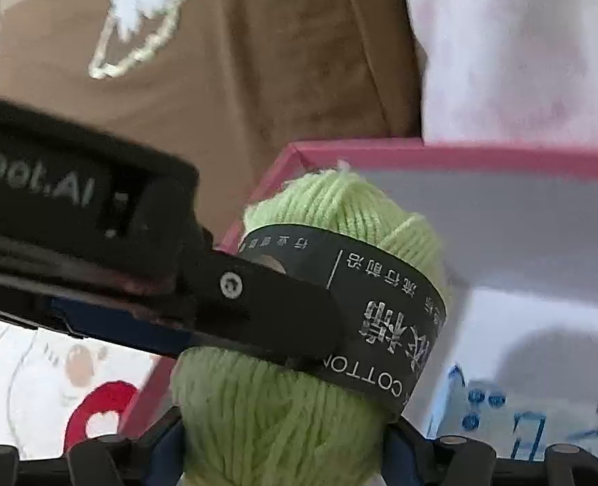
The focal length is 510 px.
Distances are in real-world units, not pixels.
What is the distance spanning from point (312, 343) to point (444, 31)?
0.712ft

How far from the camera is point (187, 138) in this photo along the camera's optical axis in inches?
13.87

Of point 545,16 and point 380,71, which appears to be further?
point 380,71

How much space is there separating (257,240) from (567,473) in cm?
9.4

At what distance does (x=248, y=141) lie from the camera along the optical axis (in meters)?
0.321

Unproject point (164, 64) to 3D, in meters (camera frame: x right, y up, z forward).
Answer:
(-0.094, 0.130, 0.345)

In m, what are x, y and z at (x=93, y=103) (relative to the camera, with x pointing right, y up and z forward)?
(-0.176, 0.125, 0.412)

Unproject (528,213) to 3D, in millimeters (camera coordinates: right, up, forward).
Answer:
(105, 15, 218)

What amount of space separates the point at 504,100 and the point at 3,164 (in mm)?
232

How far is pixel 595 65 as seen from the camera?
19.6cm

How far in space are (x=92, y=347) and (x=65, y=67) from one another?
10.73 inches

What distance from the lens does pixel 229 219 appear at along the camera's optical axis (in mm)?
364

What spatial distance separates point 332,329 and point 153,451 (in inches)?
1.82

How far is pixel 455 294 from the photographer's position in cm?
28.6

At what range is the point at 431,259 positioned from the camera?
0.458 feet

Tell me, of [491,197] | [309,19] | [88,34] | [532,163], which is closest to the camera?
[532,163]

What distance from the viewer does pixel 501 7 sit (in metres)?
0.210

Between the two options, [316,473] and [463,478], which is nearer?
[463,478]

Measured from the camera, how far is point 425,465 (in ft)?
0.300

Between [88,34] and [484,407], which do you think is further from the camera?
[88,34]

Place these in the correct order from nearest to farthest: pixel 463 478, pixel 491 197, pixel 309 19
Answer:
pixel 463 478
pixel 491 197
pixel 309 19

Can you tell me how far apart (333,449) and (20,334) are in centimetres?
45.9

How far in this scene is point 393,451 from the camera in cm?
10.9
